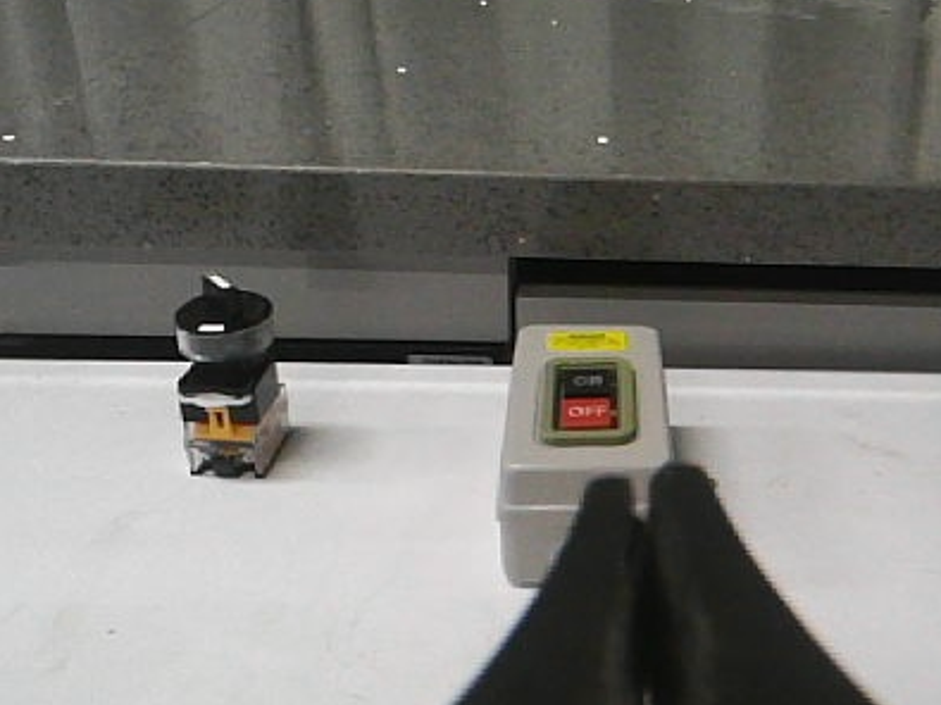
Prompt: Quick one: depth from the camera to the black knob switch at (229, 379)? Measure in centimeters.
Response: 43.6cm.

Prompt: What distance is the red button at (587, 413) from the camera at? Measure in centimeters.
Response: 40.6cm.

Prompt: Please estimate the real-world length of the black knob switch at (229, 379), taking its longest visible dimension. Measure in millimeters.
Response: 77mm.

